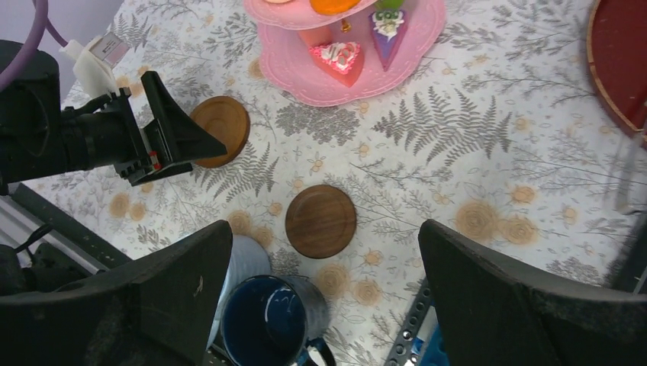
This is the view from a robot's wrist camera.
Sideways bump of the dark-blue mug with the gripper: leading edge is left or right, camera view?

left

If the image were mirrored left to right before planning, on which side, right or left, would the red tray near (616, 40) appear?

left

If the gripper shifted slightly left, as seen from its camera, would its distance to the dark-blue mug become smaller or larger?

smaller

